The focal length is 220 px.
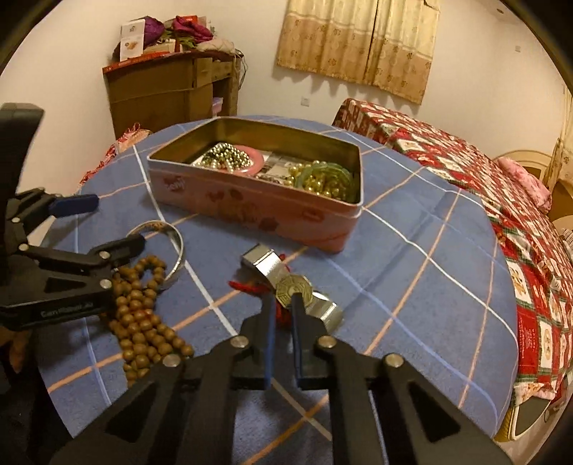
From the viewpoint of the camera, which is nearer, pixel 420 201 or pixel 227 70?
pixel 420 201

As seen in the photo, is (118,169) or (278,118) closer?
(118,169)

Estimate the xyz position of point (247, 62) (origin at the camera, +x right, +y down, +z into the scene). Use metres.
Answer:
(-0.308, -1.747, 1.556)

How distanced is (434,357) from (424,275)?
8.0 centimetres

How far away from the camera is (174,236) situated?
17.1 cm

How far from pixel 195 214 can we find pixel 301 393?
0.553 ft

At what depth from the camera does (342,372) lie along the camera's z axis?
0.061m

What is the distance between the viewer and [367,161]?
0.322 meters

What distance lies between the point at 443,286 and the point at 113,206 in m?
0.339

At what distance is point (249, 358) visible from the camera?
7.3cm

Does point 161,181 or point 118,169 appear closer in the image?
point 161,181

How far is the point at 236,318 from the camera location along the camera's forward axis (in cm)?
13.1

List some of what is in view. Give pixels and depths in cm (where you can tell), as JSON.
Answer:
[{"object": "tabletop", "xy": [412, 250], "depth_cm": 19.2}, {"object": "tin", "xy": [250, 203], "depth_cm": 16.9}, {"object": "brass charm", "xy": [294, 290]}]

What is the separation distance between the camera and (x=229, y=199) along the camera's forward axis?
173 millimetres

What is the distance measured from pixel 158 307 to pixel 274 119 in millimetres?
403

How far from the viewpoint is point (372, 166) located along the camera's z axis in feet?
1.030

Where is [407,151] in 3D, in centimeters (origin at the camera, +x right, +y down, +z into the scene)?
(35.4, -25.7, 49.4)

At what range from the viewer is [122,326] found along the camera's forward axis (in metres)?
0.092
